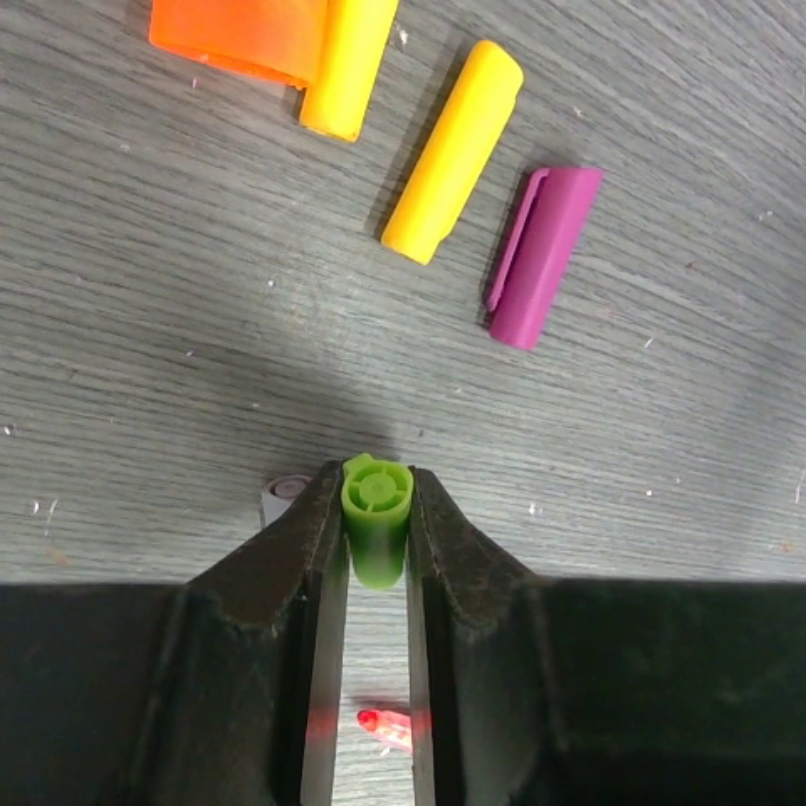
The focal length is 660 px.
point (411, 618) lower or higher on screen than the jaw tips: Lower
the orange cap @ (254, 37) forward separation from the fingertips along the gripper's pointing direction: 27 mm
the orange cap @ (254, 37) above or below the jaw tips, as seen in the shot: Above
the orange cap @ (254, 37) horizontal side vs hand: Left
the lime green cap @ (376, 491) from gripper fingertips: 30 mm
